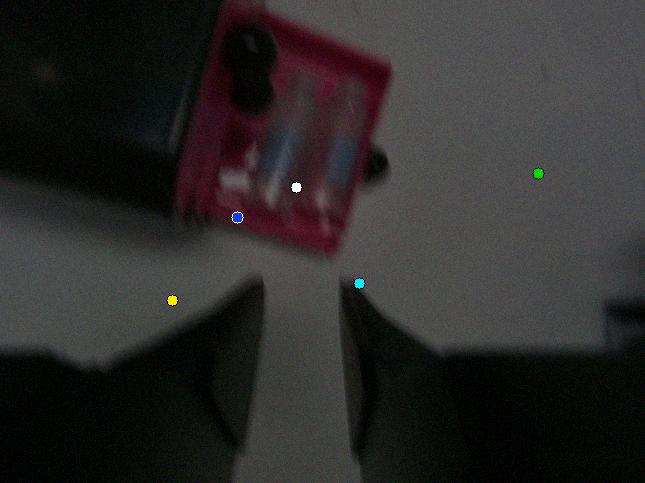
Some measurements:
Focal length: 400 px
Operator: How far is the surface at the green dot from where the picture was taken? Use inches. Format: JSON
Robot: {"answer_in": 15.8}
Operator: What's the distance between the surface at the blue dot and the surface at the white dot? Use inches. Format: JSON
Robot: {"answer_in": 2.2}
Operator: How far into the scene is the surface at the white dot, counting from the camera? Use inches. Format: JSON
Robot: {"answer_in": 12.7}
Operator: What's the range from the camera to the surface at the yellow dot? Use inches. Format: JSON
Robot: {"answer_in": 13.8}
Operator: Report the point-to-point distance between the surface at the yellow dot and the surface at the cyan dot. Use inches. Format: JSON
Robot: {"answer_in": 6.7}
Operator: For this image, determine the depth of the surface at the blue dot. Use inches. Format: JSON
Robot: {"answer_in": 12.9}
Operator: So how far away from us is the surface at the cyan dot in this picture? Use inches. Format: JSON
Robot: {"answer_in": 14.8}
